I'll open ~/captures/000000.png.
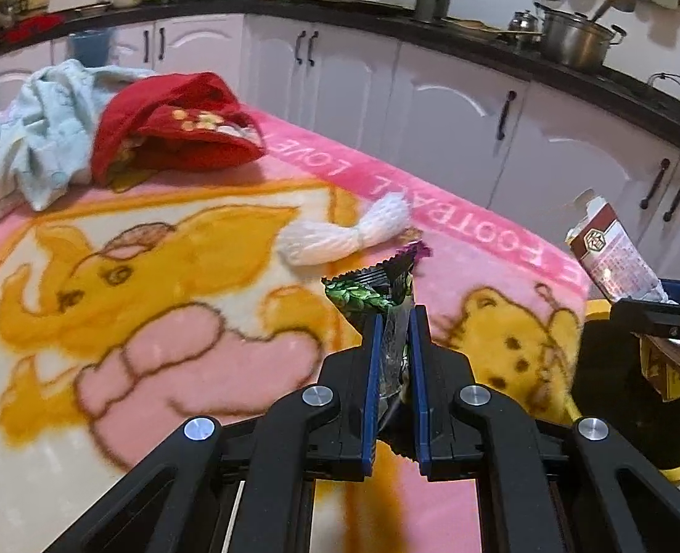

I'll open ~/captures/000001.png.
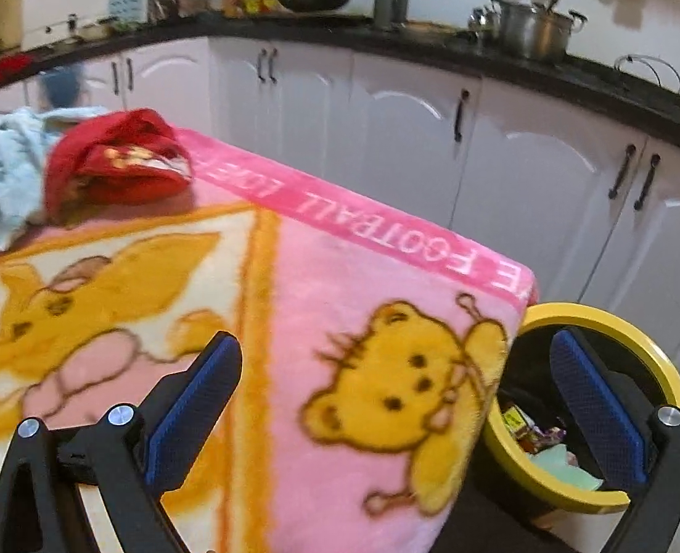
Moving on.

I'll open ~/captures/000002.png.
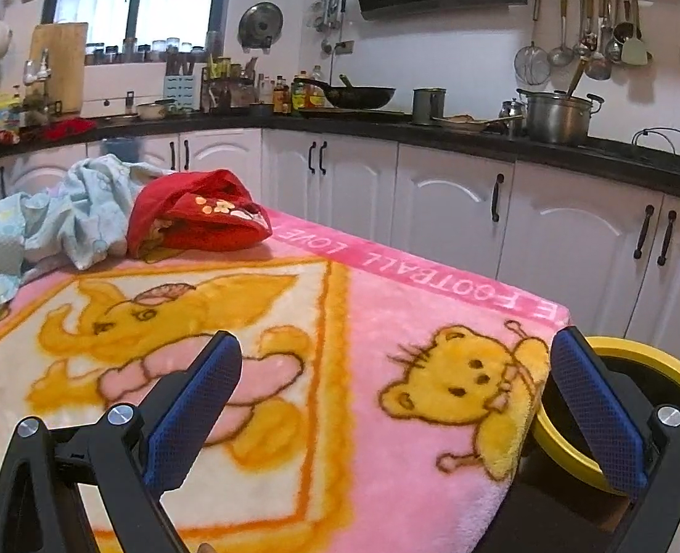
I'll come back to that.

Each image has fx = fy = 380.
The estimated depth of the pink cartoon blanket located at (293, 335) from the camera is 0.38 m.
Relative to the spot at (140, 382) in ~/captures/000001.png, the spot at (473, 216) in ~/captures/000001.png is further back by 0.64 m.
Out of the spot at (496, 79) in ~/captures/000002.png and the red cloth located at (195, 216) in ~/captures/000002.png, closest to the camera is the red cloth located at (195, 216) in ~/captures/000002.png.
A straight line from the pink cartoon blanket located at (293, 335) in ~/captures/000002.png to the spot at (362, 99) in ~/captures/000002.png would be 1.32 m long.
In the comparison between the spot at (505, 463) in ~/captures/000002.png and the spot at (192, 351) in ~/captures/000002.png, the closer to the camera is the spot at (505, 463) in ~/captures/000002.png.
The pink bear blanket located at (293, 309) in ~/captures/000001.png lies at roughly 0.34 m from the camera.
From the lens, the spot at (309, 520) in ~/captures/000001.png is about 0.20 m away.
